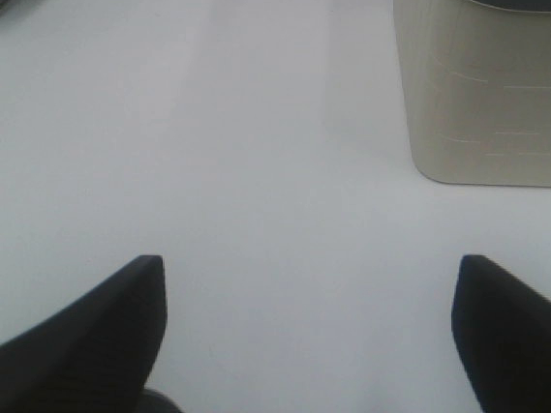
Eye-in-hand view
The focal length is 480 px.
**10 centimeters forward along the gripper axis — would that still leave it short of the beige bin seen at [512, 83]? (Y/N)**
Y

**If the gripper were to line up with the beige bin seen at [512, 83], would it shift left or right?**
right

